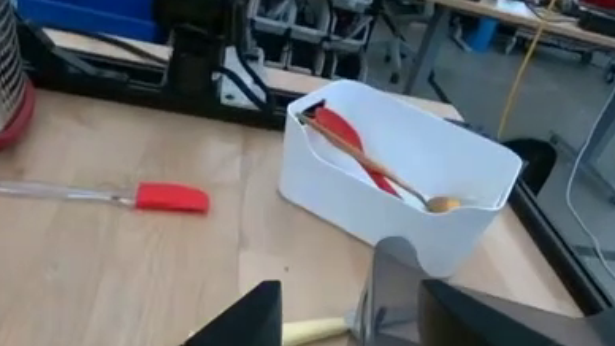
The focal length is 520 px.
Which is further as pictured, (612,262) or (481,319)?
(612,262)

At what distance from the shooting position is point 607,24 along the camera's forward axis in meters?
2.364

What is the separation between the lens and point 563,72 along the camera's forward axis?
4496mm

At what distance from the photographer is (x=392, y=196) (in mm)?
421

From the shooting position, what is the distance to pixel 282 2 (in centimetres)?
207.5

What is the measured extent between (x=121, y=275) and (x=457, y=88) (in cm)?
335.2

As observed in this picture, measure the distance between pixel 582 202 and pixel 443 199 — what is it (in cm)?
245.0

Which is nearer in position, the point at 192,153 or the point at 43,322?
the point at 43,322

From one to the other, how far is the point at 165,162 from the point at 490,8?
1.928m

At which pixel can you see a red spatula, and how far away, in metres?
(170, 197), 0.419 metres

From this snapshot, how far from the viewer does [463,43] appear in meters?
4.199

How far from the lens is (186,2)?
0.493 metres

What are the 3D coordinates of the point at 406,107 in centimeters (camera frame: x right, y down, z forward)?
(9.8, -6.4, 52.1)

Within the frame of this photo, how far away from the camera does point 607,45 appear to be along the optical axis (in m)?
2.304

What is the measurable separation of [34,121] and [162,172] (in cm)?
13.4

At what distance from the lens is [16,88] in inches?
17.52

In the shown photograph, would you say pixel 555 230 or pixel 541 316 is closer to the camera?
pixel 541 316

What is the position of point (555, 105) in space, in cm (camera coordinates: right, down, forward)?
(174.7, -46.8, 369.9)
